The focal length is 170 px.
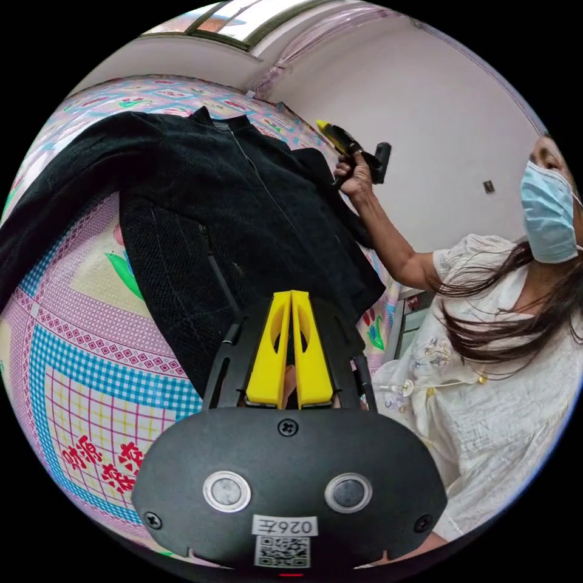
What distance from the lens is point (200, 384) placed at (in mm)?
140

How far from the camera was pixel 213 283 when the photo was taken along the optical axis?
6.90 inches

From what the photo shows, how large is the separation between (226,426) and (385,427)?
5.4 cm

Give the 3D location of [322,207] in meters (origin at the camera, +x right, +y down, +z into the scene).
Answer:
(0.065, -0.207, 0.363)

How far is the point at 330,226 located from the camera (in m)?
0.355

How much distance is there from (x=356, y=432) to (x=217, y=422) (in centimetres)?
4.7

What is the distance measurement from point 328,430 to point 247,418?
0.027m

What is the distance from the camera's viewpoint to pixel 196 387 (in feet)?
0.450

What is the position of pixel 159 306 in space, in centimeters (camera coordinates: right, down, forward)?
(-12.9, 0.9, 13.3)

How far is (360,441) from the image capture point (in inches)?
1.60

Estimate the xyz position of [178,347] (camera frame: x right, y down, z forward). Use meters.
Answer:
(-0.111, 0.049, 0.137)

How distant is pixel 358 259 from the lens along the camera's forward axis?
15.45 inches

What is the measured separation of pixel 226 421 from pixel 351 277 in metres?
0.354

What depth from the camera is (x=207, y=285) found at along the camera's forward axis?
0.171 m

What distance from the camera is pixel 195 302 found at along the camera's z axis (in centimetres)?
15.7

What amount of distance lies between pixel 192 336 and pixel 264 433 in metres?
0.136

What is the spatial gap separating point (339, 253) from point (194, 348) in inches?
12.33

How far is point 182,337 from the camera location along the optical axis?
141 millimetres
